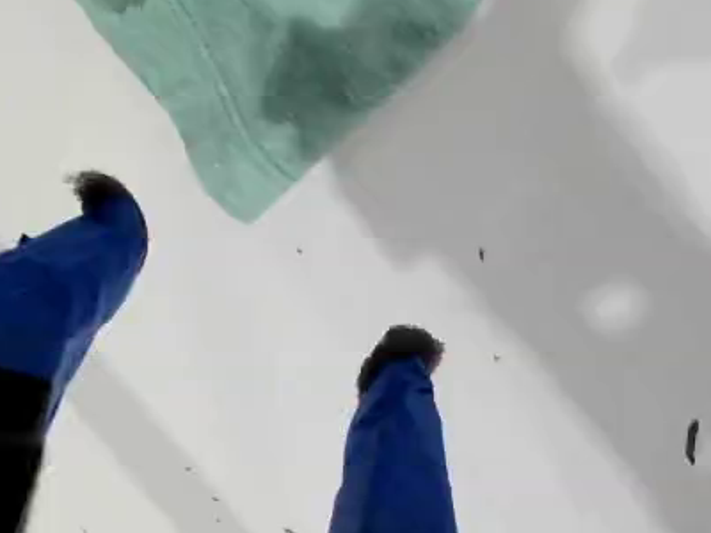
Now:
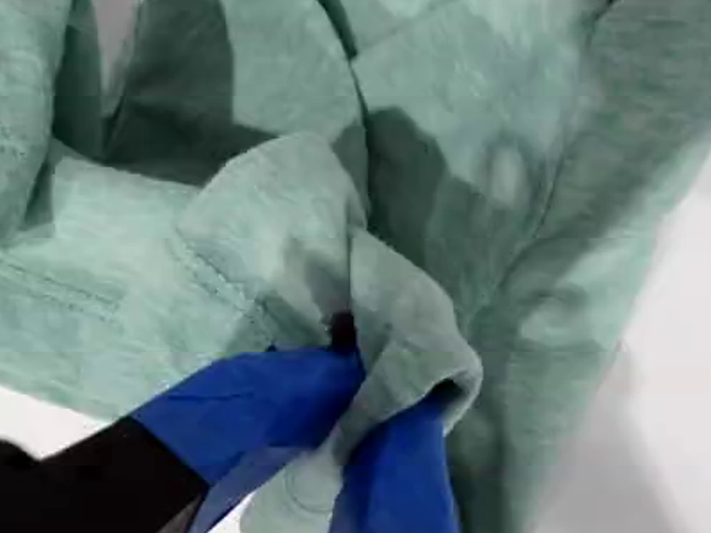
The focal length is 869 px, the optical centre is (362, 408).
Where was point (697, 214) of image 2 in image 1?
out of view
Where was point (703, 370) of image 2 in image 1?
out of view
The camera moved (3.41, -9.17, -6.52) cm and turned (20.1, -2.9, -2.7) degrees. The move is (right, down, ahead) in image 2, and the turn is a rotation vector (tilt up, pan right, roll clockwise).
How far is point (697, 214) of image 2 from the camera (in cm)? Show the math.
Same point in image 1: out of view, so can't triangulate
Estimated depth ≈ 19.0 cm
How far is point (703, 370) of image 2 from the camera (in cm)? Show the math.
Same point in image 1: out of view, so can't triangulate
Estimated depth ≈ 19.5 cm
